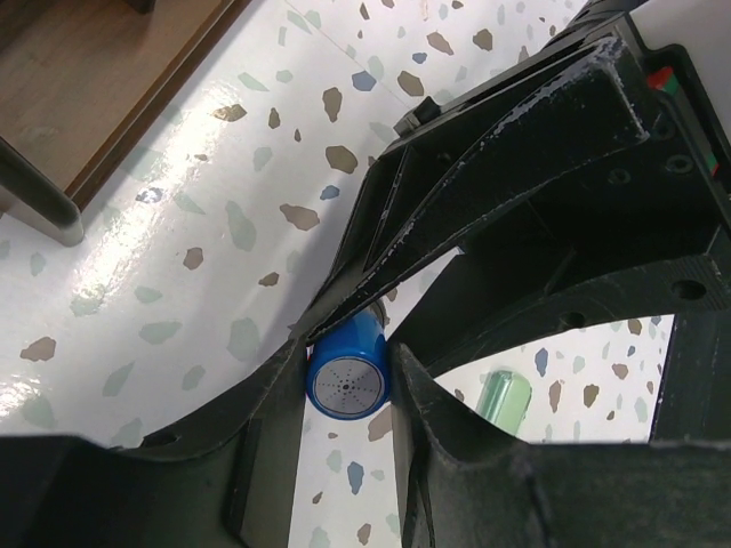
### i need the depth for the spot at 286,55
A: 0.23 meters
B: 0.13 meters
A

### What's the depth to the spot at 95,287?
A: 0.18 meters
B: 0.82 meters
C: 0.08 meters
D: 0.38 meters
A

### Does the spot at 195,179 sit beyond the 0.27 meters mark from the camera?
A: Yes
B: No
B

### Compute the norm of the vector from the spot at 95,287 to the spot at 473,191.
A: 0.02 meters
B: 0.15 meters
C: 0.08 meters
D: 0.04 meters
B

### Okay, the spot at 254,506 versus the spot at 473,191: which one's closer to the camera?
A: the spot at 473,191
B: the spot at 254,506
B

